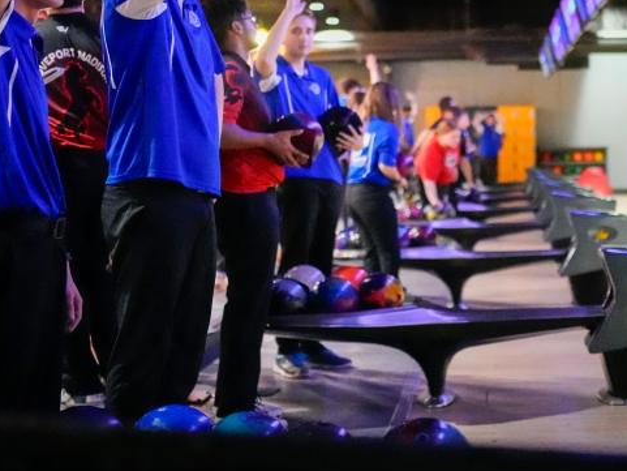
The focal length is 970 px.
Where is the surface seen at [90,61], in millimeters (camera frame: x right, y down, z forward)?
(-762, -599, 3411)

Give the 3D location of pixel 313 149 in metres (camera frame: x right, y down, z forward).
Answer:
(0.00, -0.30, 3.41)

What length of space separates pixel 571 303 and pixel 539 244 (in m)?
3.93

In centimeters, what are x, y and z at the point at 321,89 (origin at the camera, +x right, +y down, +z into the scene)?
(4, -76, 500)

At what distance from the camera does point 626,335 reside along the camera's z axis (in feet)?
12.2

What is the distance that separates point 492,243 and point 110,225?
883 cm

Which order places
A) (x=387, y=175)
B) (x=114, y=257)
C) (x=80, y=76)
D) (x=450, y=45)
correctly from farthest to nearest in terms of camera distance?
(x=450, y=45) > (x=387, y=175) > (x=80, y=76) > (x=114, y=257)

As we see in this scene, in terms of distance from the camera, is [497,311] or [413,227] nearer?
[497,311]

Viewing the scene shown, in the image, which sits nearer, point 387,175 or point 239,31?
point 239,31

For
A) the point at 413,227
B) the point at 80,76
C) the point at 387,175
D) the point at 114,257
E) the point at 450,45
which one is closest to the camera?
the point at 114,257

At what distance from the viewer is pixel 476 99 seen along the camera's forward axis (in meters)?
21.8

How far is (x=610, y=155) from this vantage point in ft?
68.8

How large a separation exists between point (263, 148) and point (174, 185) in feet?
2.46

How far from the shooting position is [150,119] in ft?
8.57

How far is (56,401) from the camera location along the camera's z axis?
2513 millimetres

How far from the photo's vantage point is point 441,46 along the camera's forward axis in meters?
18.5

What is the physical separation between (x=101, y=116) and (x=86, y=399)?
1.10 m

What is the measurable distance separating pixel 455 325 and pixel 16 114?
1.89 meters

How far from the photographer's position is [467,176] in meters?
14.9

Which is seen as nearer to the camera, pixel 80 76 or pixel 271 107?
pixel 80 76

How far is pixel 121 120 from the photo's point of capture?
2.65 meters

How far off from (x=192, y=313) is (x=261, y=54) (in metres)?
1.83

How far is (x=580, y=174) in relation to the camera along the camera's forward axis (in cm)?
1909
